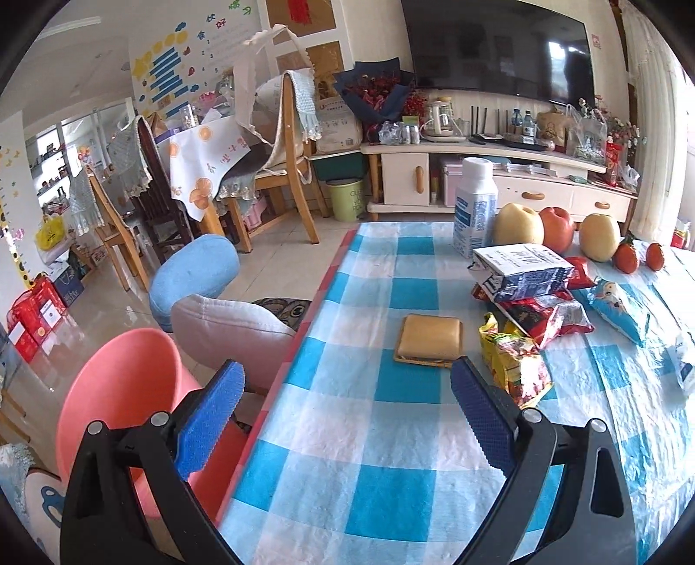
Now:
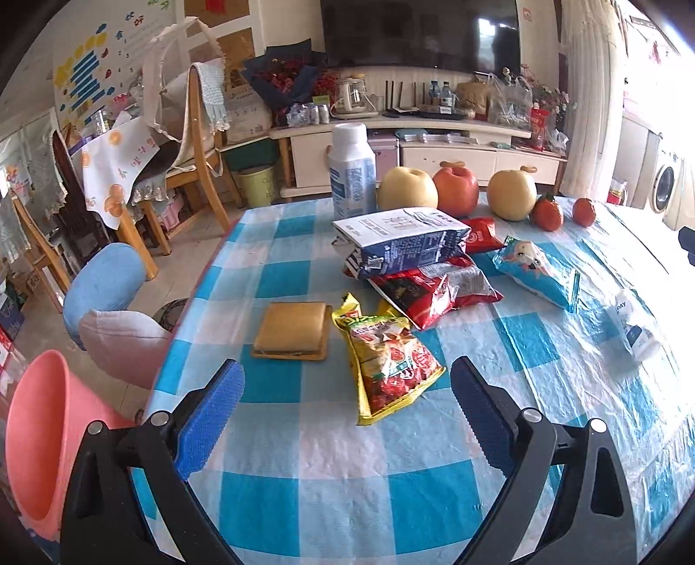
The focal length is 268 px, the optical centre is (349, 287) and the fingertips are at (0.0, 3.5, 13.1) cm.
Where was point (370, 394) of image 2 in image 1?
[513, 395]
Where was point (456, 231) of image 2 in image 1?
[564, 269]
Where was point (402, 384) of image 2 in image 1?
[532, 391]
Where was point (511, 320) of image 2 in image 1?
[598, 349]
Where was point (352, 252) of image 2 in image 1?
[488, 278]
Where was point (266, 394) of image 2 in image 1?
[407, 395]
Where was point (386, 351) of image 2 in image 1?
[523, 363]
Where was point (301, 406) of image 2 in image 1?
[441, 407]
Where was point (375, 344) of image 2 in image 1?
[516, 356]
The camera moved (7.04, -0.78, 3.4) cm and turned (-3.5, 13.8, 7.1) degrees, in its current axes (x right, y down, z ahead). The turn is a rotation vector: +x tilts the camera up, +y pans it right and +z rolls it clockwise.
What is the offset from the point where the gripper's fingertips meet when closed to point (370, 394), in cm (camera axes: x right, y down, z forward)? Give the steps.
In image 1: (513, 395)
Lens distortion: too large to triangulate
Estimated depth: about 14.6 cm
Right of the camera: about 1.2 cm
Down from the camera: about 6.2 cm
From the fingertips = (right, down, depth) - fingertips = (1.2, 6.2, 14.6) - (0.0, 3.5, 13.1) = (1.2, 2.7, 1.5) cm
Is that point where the fingertips would close? no
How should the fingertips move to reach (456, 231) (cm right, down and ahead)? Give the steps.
In image 1: (564, 269)
Lens distortion: too large to triangulate
Estimated depth: about 23.6 cm
Right of the camera: about 10.1 cm
Down from the camera: about -5.3 cm
From the fingertips = (right, down, depth) - fingertips = (10.1, -5.3, 23.6) - (0.0, 3.5, 13.1) = (10.1, -8.8, 10.5) cm
Is that point where the fingertips would close? no
